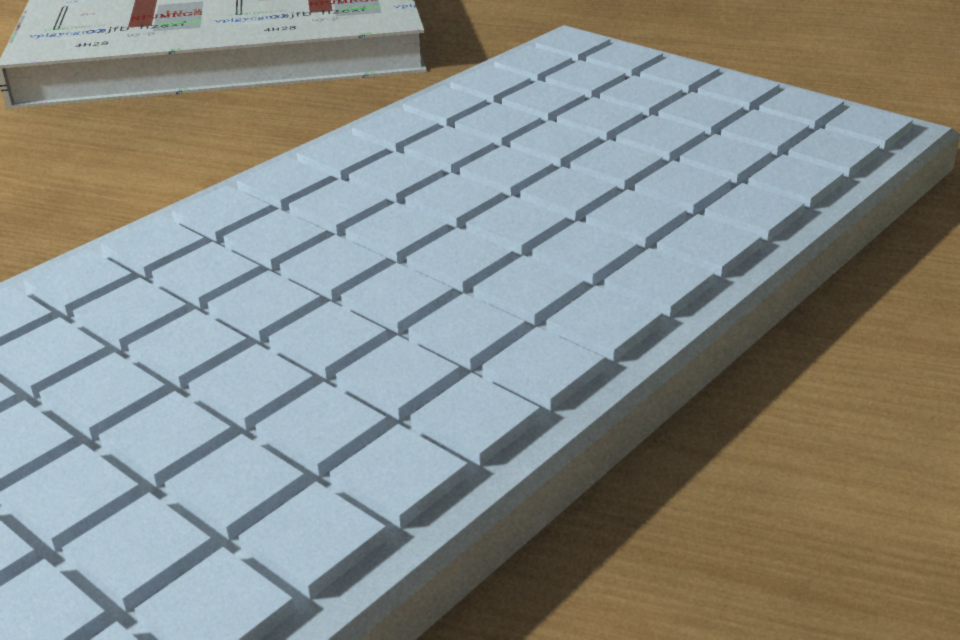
the keyboard at (412, 339) depth value = 22.4 cm
depth reading for the point at (828, 80) = 35.9 cm
distance from the point at (598, 362) to the keyboard at (412, 339) = 3.7 cm
sensor-to-point at (90, 361) distance = 21.9 cm
which nearer the point at (252, 13) or the point at (105, 280) = the point at (105, 280)
the point at (452, 247) depth from viewpoint = 24.8 cm
depth at the point at (295, 382) = 20.9 cm
